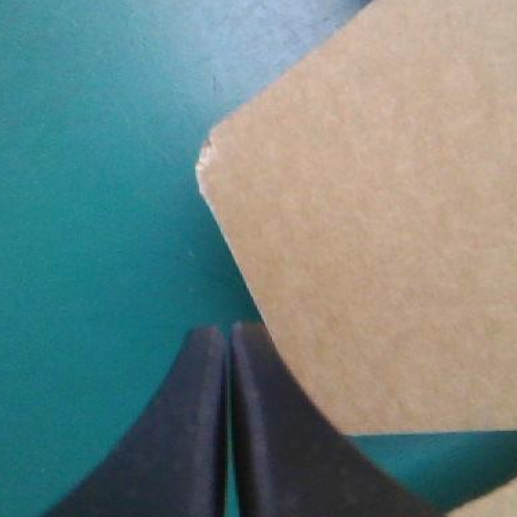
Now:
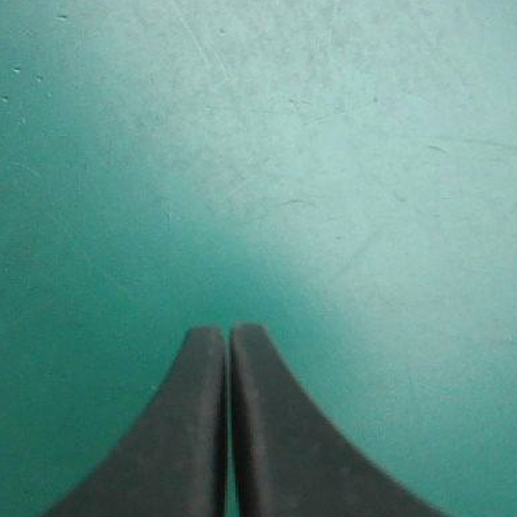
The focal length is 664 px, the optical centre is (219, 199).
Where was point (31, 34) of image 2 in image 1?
out of view
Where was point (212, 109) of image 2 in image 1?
out of view
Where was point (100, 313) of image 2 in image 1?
[138, 175]
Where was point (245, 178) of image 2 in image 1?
[301, 38]
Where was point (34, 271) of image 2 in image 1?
[70, 128]
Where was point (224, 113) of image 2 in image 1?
out of view
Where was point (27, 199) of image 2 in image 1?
[65, 51]
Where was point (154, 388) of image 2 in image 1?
[190, 256]
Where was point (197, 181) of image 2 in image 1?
[248, 39]
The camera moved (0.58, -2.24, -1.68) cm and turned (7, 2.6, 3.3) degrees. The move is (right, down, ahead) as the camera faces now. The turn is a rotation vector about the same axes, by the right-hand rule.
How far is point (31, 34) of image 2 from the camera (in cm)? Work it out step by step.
Match in image 1: out of view, so can't triangulate
Depth by eye ≈ 28.7 cm
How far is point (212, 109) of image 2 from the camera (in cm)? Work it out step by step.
Match in image 1: out of view, so can't triangulate
Depth by eye ≈ 28.0 cm
